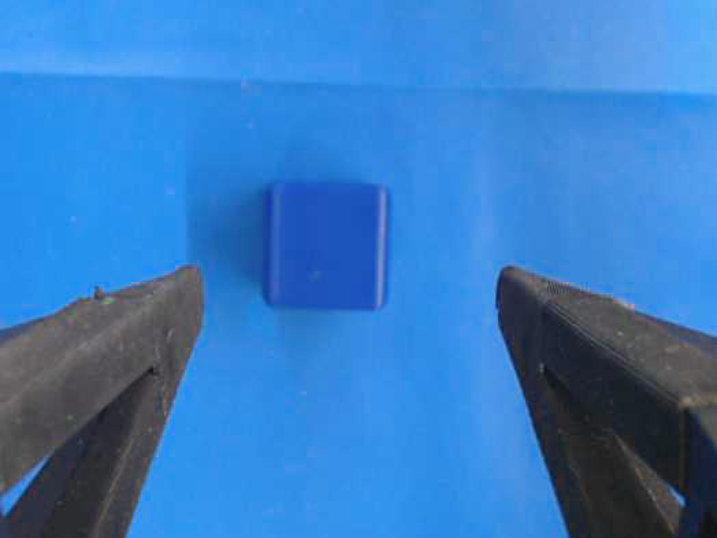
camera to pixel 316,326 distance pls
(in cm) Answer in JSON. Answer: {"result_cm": 31.8}
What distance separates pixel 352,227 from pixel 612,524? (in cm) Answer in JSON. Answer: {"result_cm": 16.5}
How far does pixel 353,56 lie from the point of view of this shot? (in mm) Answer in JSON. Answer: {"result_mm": 309}
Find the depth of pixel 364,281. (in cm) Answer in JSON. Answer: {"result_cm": 27.7}
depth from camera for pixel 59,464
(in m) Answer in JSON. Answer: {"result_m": 0.132}
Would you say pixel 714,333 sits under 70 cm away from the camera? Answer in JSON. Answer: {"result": true}
